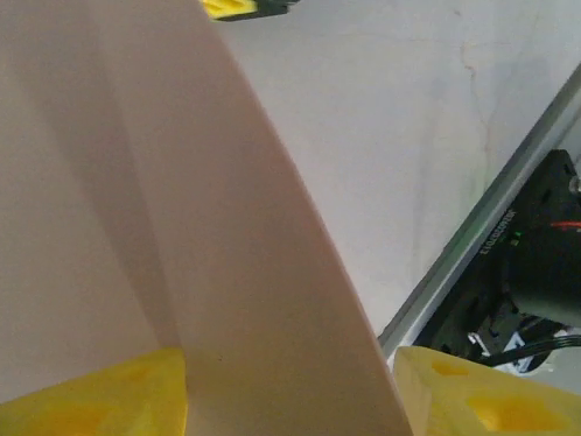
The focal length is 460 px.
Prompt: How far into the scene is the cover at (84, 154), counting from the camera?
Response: Estimated at 4.0 inches.

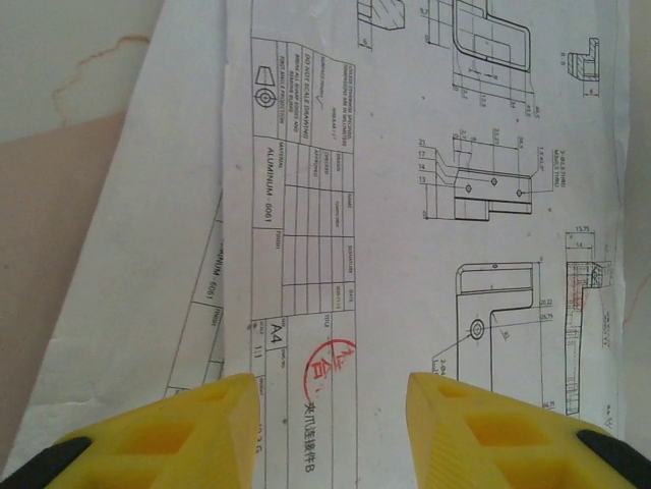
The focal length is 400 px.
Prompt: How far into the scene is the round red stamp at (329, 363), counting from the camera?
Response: Estimated at 5.4 inches.

